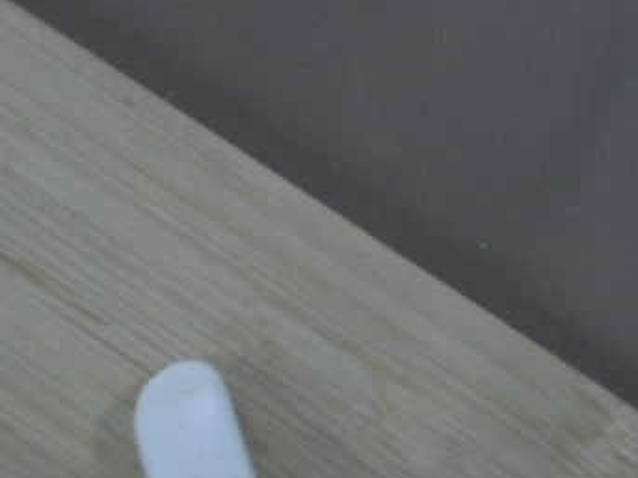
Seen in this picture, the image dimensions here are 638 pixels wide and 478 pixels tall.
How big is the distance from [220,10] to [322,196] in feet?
0.13

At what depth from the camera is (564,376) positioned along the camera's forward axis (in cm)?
15.3

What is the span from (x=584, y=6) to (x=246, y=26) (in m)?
0.06

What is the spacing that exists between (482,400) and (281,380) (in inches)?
1.40

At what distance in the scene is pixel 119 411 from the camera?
0.15 meters

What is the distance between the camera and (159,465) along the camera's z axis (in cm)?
13.6

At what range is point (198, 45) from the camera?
0.550ft

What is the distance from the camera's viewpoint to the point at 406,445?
0.498 ft

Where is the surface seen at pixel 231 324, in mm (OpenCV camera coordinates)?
(-15, 15, 152)

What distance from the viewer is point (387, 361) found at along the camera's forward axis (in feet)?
0.50

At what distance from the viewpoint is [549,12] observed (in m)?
0.17

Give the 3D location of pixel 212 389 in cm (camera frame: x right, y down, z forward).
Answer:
(-1.7, 2.5, 14.1)

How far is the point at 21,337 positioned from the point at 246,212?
4.6 centimetres

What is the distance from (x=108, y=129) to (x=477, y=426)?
3.29 inches

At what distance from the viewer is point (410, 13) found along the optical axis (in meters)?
0.17

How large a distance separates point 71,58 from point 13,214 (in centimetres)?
2.9

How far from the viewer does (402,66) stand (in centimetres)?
16.8

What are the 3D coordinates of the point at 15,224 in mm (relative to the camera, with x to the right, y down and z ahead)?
(-54, -3, 152)
